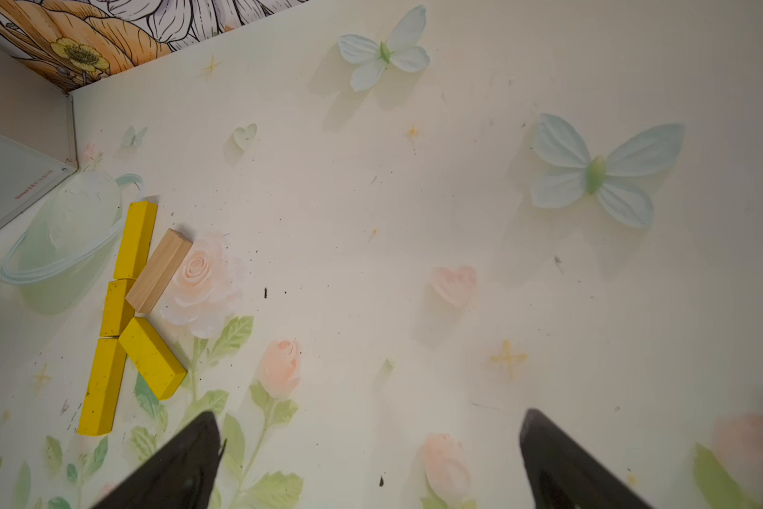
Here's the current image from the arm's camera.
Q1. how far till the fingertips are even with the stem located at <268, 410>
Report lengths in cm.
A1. Something like 12.9 centimetres.

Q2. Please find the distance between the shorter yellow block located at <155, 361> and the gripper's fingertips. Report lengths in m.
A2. About 0.322 metres from the shorter yellow block located at <155, 361>.

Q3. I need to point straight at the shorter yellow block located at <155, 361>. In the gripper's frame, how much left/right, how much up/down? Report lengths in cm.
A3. In the gripper's own frame, pointing the fingers straight at the shorter yellow block located at <155, 361> calls for a shift of 22.4 centimetres left and 15.5 centimetres down.

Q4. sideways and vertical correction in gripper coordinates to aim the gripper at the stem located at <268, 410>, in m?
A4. To line the gripper up with the stem located at <268, 410> in its own frame, it should move 0.095 metres left and 0.167 metres down.

